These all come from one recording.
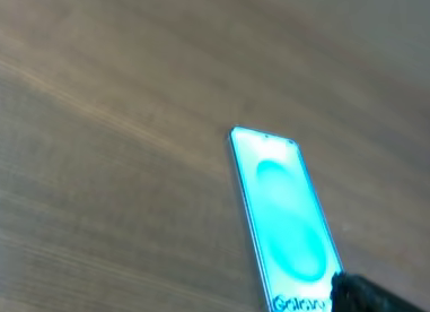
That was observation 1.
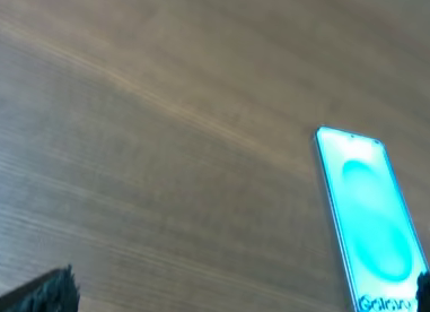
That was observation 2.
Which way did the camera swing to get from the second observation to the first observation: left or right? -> right
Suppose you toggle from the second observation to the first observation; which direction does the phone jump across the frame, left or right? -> left
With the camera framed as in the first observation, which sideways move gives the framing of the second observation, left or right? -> left
